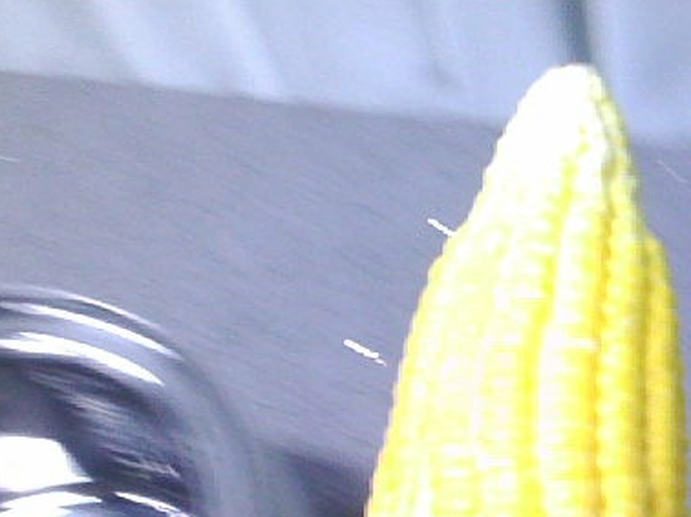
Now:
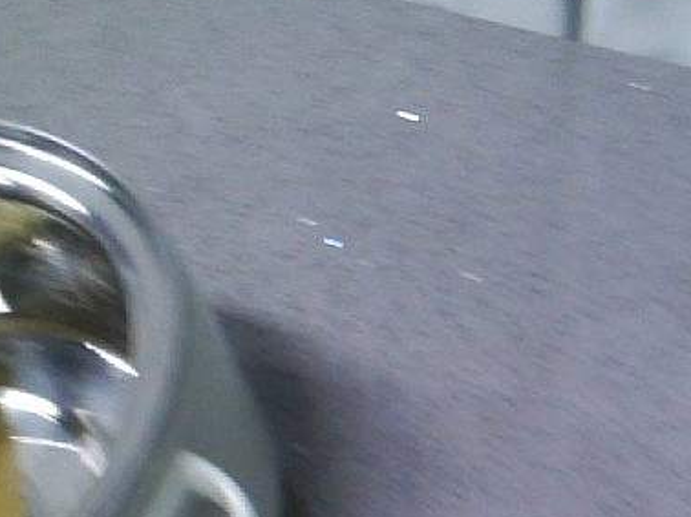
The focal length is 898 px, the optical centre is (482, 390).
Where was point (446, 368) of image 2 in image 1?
hidden
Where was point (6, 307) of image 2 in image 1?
[71, 476]
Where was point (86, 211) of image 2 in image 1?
[149, 378]
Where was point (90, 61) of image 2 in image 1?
[135, 212]
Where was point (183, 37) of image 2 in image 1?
[223, 179]
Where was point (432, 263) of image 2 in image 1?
hidden
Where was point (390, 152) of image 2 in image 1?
hidden
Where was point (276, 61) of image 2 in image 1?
[315, 192]
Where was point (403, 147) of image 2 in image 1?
hidden
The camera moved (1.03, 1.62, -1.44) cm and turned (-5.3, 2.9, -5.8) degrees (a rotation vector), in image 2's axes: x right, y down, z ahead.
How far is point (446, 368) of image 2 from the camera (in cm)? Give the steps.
In image 1: hidden, so can't triangulate
Depth: about 40.6 cm
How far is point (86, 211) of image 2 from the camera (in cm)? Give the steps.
In image 1: (149, 378)
Lens distortion: small
With the camera's turn undone = (149, 378) rotated by (5.3, -2.9, 5.8) degrees = (101, 257)
Shift in y = 257 - 211 = 46 px
Pixels from centre = 257 - 390 = -133 px
Depth = (focal length * move down - pixels from centre * move ahead) / shift = (898 * 1.62 - (-133) * (-1.44)) / 46 = (1454.76 - 191.52) / 46 = 1263.24 / 46 = 27.5 cm
